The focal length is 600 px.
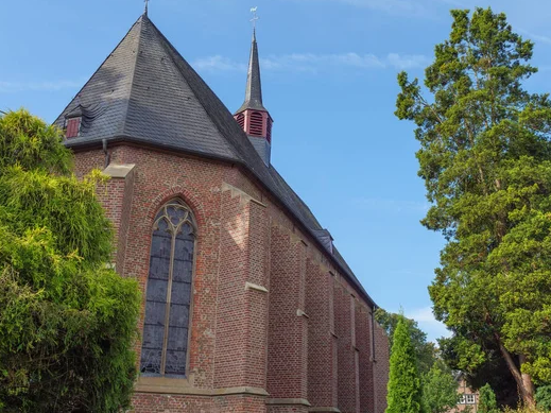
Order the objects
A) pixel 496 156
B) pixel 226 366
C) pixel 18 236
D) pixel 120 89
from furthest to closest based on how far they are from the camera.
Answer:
pixel 496 156
pixel 120 89
pixel 226 366
pixel 18 236

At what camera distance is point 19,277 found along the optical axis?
7736 mm

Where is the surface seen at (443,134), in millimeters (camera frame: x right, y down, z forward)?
(6041, -2600, 21405)

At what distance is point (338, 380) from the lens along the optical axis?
21.0 meters

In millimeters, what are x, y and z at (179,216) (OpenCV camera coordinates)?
(-2302, 231, 14498)

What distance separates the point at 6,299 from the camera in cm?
736

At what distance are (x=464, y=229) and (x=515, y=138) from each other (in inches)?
138

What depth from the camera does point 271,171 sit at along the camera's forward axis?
26.1 metres

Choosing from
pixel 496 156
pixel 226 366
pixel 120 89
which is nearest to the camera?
pixel 226 366

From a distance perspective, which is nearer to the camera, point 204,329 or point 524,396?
point 204,329

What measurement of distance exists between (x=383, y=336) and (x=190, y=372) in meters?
18.1

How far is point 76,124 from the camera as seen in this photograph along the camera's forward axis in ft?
49.1

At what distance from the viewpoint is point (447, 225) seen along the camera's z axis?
21.0m

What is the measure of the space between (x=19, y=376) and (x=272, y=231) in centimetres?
972

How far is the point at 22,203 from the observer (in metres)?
8.76

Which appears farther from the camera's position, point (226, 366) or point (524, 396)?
point (524, 396)

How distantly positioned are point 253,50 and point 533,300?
19.0 m

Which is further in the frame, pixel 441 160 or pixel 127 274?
pixel 441 160

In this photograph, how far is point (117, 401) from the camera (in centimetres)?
840

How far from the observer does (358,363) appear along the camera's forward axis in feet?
75.4

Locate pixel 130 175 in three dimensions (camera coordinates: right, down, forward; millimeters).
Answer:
(-3319, -703, 13765)

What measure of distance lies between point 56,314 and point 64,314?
0.40 feet

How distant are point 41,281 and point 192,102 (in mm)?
9674
